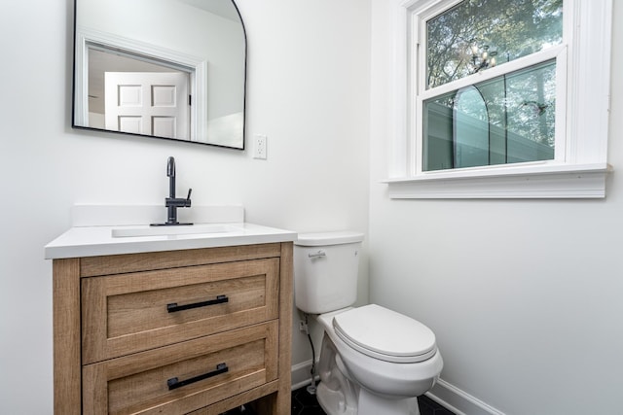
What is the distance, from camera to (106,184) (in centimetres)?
105

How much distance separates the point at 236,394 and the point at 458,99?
1.61 metres

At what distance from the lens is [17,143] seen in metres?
0.92

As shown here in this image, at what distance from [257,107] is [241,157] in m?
0.27

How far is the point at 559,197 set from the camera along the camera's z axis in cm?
104

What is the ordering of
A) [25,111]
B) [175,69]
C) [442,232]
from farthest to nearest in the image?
[442,232] → [175,69] → [25,111]

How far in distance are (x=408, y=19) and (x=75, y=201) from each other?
6.11 feet

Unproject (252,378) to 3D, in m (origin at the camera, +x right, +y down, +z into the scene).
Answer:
(-0.19, 0.55, 0.90)

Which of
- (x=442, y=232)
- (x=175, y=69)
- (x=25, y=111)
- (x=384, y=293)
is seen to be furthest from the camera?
(x=384, y=293)

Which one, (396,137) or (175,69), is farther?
(396,137)

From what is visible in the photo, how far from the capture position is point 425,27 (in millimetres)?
1620

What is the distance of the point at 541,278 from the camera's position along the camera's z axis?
109 cm

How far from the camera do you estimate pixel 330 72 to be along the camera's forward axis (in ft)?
5.35

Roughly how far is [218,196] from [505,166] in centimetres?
127

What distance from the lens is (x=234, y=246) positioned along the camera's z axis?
852 mm

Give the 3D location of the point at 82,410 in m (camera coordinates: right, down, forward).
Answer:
(-0.53, 0.47, 0.66)

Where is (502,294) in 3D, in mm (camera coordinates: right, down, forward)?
(817, 374, 1204)

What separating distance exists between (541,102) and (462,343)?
43.9 inches

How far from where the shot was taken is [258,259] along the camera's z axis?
2.97 feet

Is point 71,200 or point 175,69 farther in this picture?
point 175,69

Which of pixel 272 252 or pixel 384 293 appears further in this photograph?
pixel 384 293

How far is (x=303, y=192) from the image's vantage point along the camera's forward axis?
1534mm

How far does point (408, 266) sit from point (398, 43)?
128 centimetres
